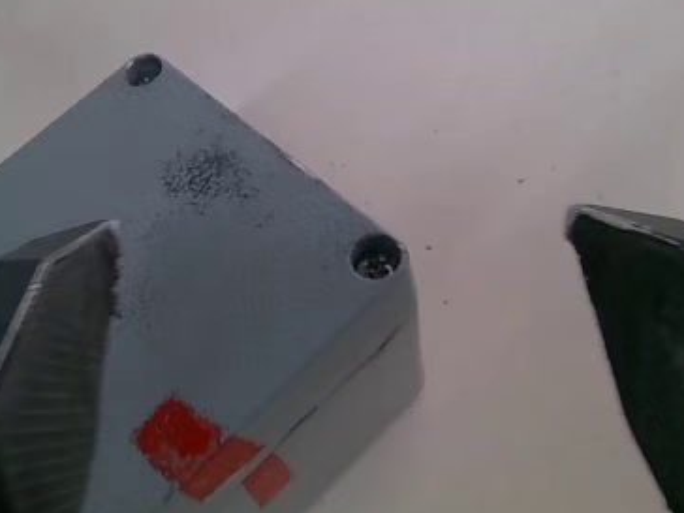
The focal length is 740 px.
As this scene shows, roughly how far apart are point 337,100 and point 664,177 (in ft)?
0.265

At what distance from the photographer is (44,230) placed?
0.391 feet

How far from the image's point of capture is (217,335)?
10.3cm

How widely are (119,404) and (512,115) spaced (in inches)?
4.77

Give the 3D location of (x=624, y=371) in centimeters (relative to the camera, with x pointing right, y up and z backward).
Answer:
(3.4, -1.4, -9.2)

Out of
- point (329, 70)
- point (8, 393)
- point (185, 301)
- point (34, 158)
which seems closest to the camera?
point (8, 393)

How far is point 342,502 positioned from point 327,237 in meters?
0.060

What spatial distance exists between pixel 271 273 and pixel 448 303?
0.059 metres

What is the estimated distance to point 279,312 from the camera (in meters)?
0.104

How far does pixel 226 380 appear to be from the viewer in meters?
0.100

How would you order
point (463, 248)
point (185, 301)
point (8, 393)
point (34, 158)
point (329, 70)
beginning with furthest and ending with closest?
1. point (329, 70)
2. point (463, 248)
3. point (34, 158)
4. point (185, 301)
5. point (8, 393)

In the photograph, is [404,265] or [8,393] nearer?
[8,393]

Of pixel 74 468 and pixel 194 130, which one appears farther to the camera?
pixel 194 130

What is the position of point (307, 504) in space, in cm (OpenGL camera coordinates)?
(-0.7, -4.6, -14.0)

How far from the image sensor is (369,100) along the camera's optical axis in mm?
191

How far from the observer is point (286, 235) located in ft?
0.361

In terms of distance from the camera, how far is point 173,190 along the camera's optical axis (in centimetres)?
11.7

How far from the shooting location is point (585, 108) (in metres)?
0.179

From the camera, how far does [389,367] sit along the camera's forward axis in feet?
0.418

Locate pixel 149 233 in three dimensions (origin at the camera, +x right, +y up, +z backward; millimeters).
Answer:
(-30, 3, -114)

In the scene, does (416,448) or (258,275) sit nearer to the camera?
(258,275)

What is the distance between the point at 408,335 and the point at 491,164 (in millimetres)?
64

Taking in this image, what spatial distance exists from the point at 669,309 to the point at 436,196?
0.095 m
